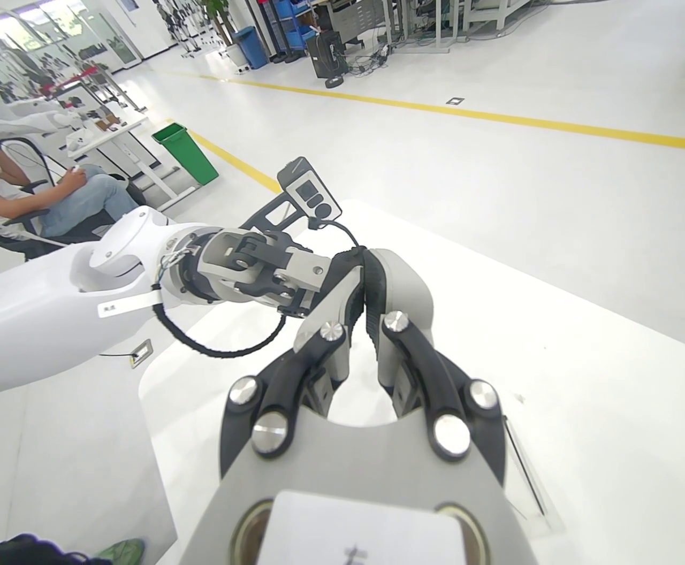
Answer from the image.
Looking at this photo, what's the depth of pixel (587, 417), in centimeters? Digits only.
28.2
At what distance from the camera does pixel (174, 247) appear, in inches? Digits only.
8.3
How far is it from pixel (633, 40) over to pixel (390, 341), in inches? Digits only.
141.4
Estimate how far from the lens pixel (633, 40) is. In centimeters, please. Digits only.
201.3
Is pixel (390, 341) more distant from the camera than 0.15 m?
no
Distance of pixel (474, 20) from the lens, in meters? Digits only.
2.820
